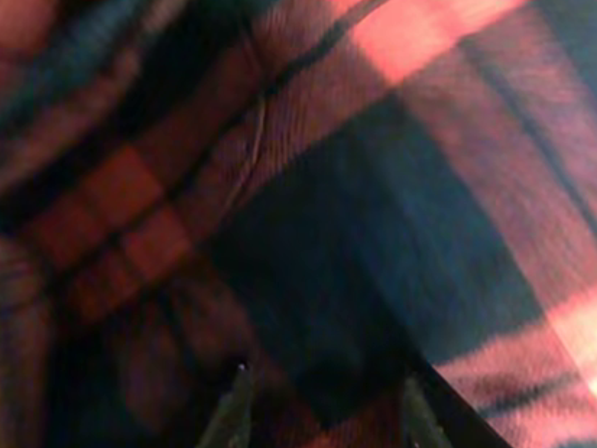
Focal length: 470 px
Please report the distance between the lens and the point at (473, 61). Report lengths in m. 0.106 m.
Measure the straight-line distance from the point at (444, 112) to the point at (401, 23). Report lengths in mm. 22 mm.
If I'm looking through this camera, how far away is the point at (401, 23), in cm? 10.5 cm.
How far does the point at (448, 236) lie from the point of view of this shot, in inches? 4.3 in.
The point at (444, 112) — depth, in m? 0.108 m.
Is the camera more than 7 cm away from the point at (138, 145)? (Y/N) Y.
